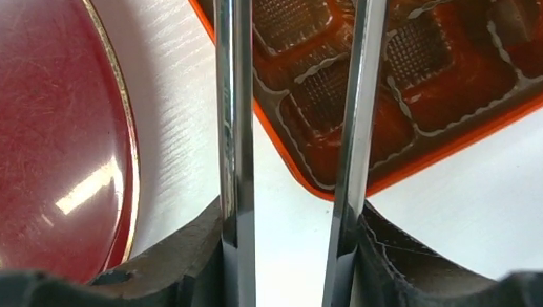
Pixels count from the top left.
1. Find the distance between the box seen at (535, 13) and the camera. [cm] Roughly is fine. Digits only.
19
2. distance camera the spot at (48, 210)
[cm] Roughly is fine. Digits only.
22
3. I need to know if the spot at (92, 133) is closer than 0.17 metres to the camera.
No.
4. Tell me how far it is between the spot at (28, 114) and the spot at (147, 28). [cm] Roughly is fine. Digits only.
7
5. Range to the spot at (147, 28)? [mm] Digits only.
197
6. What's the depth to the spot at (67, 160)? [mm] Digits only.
215
